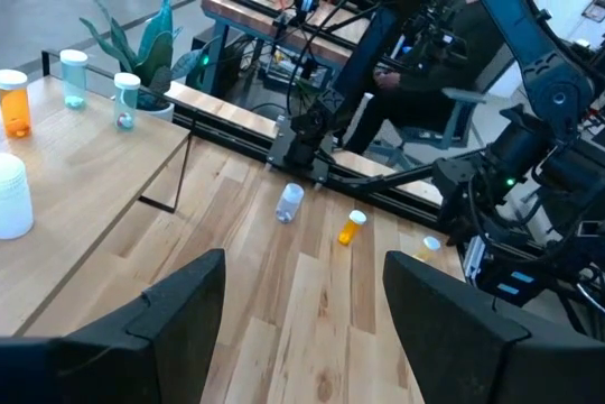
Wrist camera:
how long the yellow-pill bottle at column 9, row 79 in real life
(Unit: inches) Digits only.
2.5
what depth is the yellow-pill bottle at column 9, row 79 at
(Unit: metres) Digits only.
0.334
